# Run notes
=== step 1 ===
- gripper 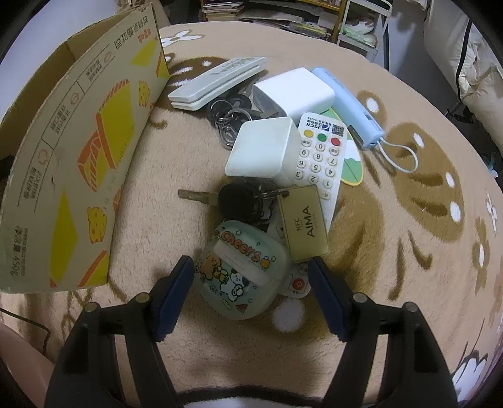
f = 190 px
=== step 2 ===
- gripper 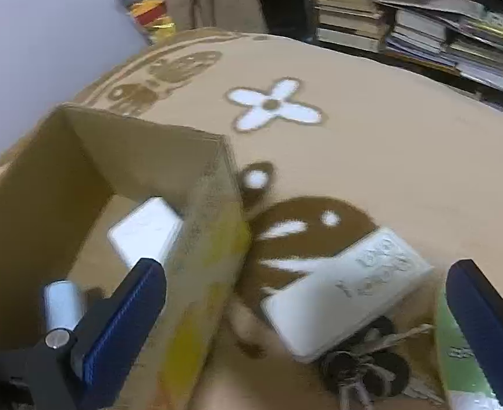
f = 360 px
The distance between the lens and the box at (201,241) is 18 cm.
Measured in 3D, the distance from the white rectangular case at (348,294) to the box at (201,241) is 10 cm.
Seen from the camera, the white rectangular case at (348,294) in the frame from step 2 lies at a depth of 22 cm.
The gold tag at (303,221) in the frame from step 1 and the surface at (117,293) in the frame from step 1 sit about 16 cm from each other.
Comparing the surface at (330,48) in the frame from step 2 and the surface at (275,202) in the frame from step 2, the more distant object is the surface at (330,48) in the frame from step 2.
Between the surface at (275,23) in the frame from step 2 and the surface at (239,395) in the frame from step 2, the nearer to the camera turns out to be the surface at (239,395) in the frame from step 2.
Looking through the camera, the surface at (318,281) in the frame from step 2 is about 23 cm away.
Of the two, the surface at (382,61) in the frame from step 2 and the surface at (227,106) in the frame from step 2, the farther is the surface at (382,61) in the frame from step 2.
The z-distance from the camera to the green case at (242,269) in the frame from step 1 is 10 cm.
